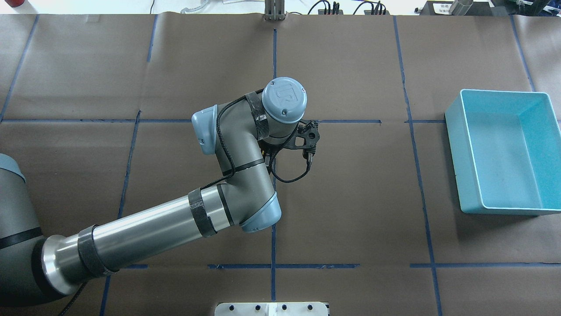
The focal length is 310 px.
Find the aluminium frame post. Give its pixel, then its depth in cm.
(274, 10), 99.2 cm
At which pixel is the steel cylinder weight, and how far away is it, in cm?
(458, 7), 107.6 cm
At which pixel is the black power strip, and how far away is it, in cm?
(320, 8), 118.4 cm
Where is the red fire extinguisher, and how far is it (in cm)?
(12, 3), 117.9 cm
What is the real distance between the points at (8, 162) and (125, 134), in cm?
42.0
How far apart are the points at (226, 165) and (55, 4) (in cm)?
121.5
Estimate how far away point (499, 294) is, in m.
0.738
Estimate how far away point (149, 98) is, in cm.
92.6
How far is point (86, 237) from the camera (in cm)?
46.1
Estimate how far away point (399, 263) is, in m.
0.762
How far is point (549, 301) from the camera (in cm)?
73.7
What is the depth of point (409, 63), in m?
0.978
